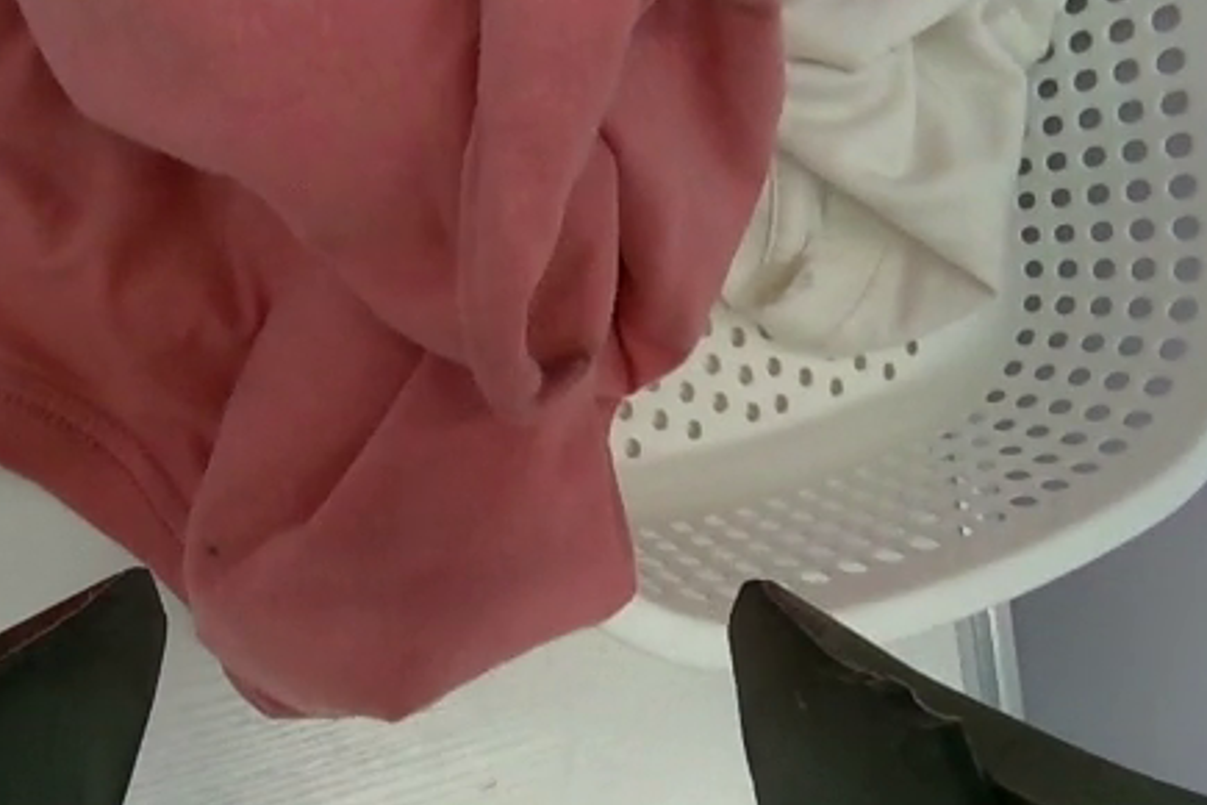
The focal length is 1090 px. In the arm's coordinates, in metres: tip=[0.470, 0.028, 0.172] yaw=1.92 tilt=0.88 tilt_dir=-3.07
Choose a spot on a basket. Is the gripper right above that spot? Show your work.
Basket: at (917, 484)
Going straight down, the gripper lands at: (354, 556)
Error right in the picture ≈ 0.183 m
Error up in the picture ≈ 0.010 m
Picture right, in the arm's axes = (cos(yaw), sin(yaw)) = (cos(1.92), sin(1.92)) = (-0.342, 0.940)
Picture up, in the arm's axes = (-sin(yaw), cos(yaw)) = (-0.940, -0.342)
Move = error right * picture right + error up * picture up = 0.183 * (-0.342, 0.940) + 0.010 * (-0.940, -0.342) = (-0.072, 0.169) m
Target = tip + move = (0.470, 0.028) + (-0.072, 0.169) = (0.398, 0.197) m
Distance to move = sqrt((-0.072)^2 + 0.169^2) = 0.184 m
Lined up (within 0.02 m)? 0.184 >= 0.02, so no
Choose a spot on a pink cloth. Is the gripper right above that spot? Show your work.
Pink cloth: at (306, 148)
Going straight down, the gripper lands at: (354, 556)
Error right in the picture ≈ -0.011 m
Error up in the picture ≈ 0.072 m
Picture right, in the arm's axes = (cos(yaw), sin(yaw)) = (cos(1.92), sin(1.92)) = (-0.342, 0.940)
Picture up, in the arm's axes = (-sin(yaw), cos(yaw)) = (-0.940, -0.342)
Move = error right * picture right + error up * picture up = -0.011 * (-0.342, 0.940) + 0.072 * (-0.940, -0.342) = (-0.064, -0.035) m
Target = tip + move = (0.470, 0.028) + (-0.064, -0.035) = (0.406, -0.007) m
Distance to move = sqrt((-0.064)^2 + (-0.035)^2) = 0.073 m
Lined up (within 0.02 m)? 0.073 >= 0.02, so no
